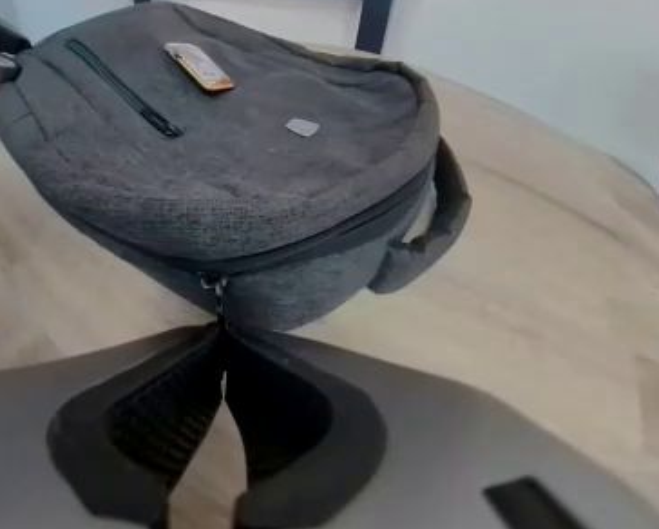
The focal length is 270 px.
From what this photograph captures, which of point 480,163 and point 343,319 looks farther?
point 480,163

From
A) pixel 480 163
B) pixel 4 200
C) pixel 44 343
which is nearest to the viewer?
pixel 44 343

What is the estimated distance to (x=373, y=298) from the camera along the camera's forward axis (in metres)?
0.159

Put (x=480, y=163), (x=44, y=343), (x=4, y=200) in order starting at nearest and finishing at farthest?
1. (x=44, y=343)
2. (x=4, y=200)
3. (x=480, y=163)

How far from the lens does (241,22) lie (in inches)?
25.36

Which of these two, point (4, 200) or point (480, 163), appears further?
point (480, 163)

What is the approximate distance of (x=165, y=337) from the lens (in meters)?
0.089

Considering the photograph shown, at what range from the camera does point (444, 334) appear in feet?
0.514

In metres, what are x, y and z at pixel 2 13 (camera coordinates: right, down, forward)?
(-1.392, -1.078, 0.283)

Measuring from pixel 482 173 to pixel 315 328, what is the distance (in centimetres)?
23.1

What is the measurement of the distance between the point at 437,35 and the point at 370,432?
86.8 centimetres

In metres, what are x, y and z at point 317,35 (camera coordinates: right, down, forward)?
(0.015, -0.675, 0.660)

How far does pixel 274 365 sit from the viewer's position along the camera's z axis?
86 millimetres

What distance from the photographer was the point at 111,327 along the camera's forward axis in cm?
10.9

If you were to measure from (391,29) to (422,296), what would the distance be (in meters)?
0.773

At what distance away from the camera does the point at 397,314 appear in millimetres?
157

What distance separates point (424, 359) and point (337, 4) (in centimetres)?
86.7

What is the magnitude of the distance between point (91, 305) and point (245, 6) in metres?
0.975

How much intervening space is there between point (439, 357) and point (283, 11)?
3.059 ft

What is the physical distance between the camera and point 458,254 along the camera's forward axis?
0.632 ft

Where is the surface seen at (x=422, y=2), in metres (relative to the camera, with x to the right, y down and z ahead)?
(0.304, -0.631, 0.535)

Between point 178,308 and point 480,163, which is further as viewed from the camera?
point 480,163

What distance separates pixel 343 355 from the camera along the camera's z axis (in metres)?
0.093
